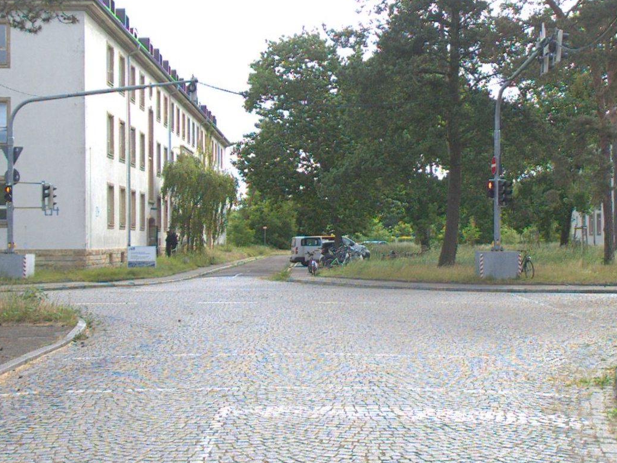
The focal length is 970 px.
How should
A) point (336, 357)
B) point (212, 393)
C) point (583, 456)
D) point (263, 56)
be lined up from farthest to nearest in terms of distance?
point (263, 56)
point (336, 357)
point (212, 393)
point (583, 456)

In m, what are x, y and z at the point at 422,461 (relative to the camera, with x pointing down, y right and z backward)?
(1.56, 0.82, -6.86)

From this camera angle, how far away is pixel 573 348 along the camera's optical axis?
46.1ft

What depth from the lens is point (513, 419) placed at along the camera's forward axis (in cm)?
855

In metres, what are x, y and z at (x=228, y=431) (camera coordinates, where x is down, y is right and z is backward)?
(1.55, -0.65, -7.89)

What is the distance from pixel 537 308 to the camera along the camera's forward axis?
22068 mm

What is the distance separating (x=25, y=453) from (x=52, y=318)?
995 centimetres

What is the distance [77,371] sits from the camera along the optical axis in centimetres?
1208

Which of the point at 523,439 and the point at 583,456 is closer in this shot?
the point at 583,456

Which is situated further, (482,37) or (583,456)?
(482,37)

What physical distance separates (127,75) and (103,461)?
1950 inches

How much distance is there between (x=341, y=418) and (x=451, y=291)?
785 inches

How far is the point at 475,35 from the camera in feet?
128

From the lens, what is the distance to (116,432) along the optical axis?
313 inches

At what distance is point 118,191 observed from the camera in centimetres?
5247

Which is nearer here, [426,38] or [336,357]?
[336,357]

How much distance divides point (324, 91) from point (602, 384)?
4363 cm

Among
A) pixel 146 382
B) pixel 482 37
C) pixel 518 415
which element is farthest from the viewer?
pixel 482 37

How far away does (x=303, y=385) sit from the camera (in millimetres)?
10361

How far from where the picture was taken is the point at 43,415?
905 cm

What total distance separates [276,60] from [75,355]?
4342 cm

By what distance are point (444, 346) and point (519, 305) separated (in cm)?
945

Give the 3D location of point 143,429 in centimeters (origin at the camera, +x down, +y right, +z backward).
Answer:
(157, -138, -811)
